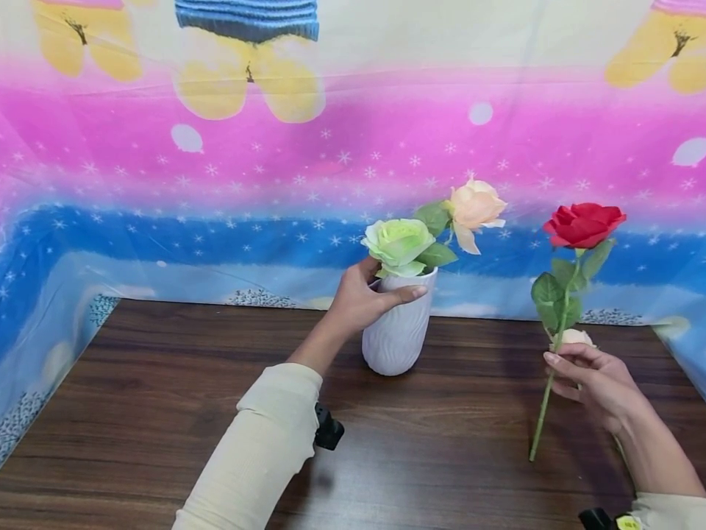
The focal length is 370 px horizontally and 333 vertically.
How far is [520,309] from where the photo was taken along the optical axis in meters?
0.69

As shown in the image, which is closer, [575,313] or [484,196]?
[484,196]

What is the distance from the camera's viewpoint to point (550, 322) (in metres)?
0.48

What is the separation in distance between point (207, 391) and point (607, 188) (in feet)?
2.16

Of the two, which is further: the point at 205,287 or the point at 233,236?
the point at 205,287

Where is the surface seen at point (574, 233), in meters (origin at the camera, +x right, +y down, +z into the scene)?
(0.250, -0.040, 0.432)

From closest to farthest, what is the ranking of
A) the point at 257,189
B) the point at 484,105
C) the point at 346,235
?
the point at 484,105 < the point at 257,189 < the point at 346,235

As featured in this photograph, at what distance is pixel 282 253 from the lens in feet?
2.00

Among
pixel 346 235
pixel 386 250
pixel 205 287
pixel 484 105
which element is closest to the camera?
pixel 386 250

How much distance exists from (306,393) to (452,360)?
355 millimetres

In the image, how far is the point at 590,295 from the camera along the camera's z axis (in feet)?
2.19

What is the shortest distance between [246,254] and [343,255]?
16.1 cm

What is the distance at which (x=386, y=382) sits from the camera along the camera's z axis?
0.59 metres

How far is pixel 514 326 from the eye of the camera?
0.70 meters

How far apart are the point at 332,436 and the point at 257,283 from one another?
0.34m

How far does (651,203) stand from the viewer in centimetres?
53.9

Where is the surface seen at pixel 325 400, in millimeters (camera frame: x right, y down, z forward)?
(-42, 229, 557)

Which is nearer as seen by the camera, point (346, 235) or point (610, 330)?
point (346, 235)

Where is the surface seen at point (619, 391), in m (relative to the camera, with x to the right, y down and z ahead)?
(0.298, 0.158, 0.430)

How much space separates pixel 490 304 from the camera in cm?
68.2

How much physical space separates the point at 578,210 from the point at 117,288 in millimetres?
742

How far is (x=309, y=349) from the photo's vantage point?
38.6 centimetres

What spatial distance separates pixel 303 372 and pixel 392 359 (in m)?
0.21
